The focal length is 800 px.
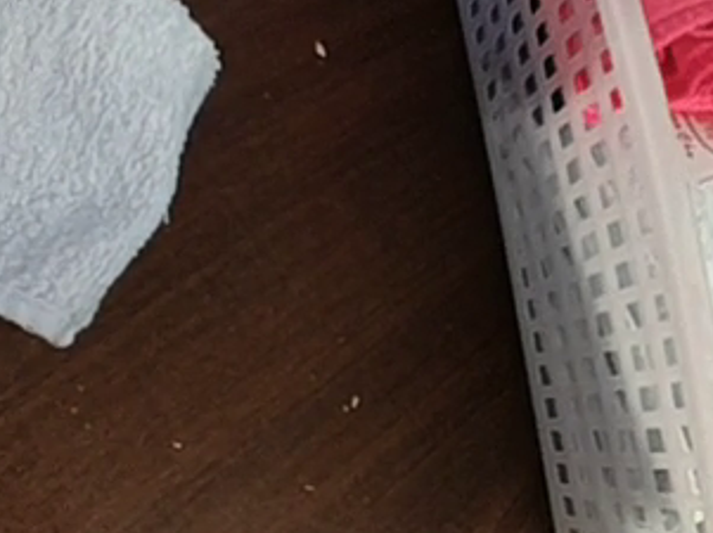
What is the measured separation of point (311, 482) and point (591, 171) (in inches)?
4.50

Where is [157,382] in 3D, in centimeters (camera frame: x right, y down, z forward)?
(-5.3, 3.0, 20.6)

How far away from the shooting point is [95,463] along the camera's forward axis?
0.193m

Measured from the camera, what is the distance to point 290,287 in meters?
0.230

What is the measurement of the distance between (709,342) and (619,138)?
0.056 m

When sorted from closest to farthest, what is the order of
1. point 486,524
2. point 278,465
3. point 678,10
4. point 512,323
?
point 678,10 → point 278,465 → point 486,524 → point 512,323

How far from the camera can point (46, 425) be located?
0.190 meters

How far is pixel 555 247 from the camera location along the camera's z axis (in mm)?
223

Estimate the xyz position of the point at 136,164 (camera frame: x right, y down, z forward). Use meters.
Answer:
(-0.052, -0.024, 0.183)

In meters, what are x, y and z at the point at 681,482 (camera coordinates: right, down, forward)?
(0.076, 0.051, 0.172)

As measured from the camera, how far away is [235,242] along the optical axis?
0.226 meters

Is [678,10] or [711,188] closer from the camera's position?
[678,10]

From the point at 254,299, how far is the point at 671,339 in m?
0.114

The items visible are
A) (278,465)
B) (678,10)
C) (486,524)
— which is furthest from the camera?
(486,524)

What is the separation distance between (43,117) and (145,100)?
2.5cm

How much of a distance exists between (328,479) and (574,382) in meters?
0.076

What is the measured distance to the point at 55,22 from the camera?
170 mm

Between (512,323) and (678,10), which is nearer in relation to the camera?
(678,10)

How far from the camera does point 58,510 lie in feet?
0.609

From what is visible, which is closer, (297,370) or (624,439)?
(624,439)

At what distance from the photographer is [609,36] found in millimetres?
164

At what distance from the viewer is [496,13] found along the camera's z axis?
247mm

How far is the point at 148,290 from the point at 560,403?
0.124m
